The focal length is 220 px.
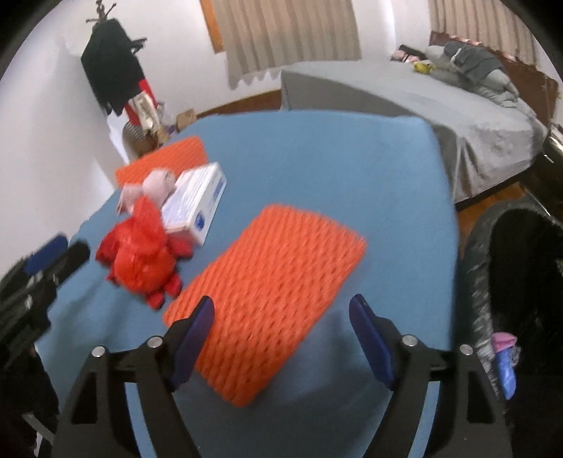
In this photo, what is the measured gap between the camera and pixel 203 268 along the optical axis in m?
0.18

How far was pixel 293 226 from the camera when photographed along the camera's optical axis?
0.558 feet

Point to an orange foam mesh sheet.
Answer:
(267, 299)

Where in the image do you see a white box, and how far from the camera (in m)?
(197,200), 0.200 m

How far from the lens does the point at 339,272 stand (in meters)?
0.14

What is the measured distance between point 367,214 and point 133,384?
261mm

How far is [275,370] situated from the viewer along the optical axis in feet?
0.37

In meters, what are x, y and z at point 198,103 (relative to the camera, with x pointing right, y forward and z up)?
(-0.924, 1.923, 1.513)

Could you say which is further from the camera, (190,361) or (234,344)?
(234,344)

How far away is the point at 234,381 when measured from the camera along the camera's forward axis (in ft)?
0.35

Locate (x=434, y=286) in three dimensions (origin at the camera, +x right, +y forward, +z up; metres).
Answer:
(0.116, 0.132, -0.035)

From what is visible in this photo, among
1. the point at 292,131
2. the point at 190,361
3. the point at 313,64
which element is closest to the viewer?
the point at 190,361

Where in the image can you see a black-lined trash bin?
[510, 282]

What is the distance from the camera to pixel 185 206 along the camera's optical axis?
7.78 inches

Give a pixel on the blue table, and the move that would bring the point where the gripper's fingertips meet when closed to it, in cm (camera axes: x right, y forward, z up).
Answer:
(334, 169), offset (6.1, 11.2, 12.0)

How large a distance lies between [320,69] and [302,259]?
1.54 meters

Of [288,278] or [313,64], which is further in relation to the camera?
[313,64]

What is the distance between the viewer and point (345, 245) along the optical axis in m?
0.15

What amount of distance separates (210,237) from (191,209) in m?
0.03

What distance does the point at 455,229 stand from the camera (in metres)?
0.16

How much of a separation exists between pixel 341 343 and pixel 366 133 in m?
0.30
